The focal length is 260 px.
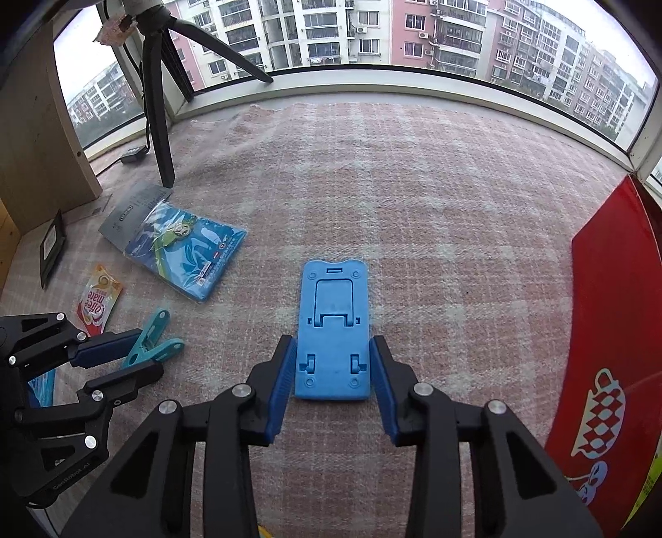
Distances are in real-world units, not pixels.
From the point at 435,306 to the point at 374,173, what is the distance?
109 millimetres

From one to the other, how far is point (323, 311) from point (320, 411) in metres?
0.052

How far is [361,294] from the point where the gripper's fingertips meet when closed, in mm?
31

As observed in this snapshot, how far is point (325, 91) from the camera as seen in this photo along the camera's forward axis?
0.818 ft

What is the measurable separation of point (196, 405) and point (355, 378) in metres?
0.072

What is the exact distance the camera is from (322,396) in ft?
0.363

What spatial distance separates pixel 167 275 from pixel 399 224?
6.36 inches

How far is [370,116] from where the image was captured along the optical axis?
22.1 cm

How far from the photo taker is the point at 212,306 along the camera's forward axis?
0.144 meters

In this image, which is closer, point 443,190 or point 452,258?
point 452,258

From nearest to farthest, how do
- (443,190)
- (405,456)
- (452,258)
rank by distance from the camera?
(405,456) < (452,258) < (443,190)

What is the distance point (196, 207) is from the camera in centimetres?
18.2

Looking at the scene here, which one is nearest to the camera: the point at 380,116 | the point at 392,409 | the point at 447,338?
the point at 392,409

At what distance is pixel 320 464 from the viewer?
4.02 inches

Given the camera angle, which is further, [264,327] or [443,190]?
[443,190]

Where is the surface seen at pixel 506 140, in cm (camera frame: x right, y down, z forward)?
(19.3, -15.0, 20.3)

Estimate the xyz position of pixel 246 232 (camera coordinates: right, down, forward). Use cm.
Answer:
(-5.8, -2.9, 16.4)

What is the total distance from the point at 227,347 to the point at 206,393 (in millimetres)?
31

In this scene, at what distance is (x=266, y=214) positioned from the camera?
6.75 inches

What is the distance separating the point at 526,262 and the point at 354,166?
0.148m

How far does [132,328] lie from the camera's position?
0.461 feet

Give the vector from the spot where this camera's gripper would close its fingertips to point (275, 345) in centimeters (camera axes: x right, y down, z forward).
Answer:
(-3.1, 0.1, 0.2)

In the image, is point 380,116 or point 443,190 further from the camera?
point 380,116

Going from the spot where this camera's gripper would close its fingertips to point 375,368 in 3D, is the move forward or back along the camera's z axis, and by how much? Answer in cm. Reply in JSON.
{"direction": "back", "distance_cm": 2.6}

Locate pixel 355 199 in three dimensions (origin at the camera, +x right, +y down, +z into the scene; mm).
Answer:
(16, -53, 171)

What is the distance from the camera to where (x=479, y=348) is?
121mm

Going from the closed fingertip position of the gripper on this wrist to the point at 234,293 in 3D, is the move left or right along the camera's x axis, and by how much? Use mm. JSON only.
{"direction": "left", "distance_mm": 60}
